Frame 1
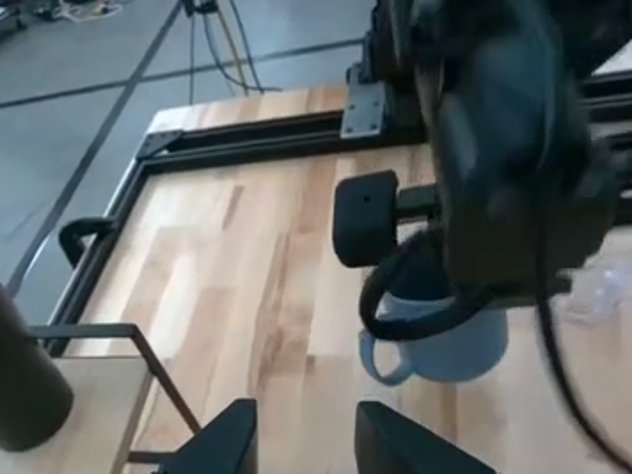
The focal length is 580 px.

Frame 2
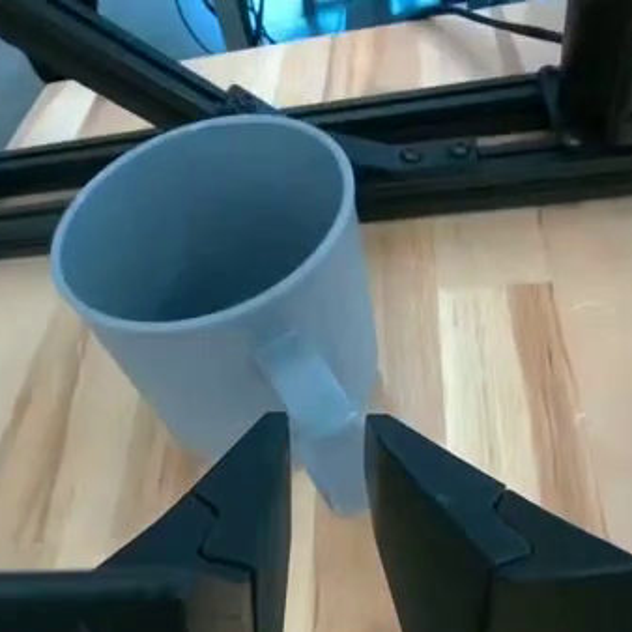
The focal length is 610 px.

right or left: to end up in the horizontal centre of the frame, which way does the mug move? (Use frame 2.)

Right

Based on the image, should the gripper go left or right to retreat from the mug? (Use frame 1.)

Left

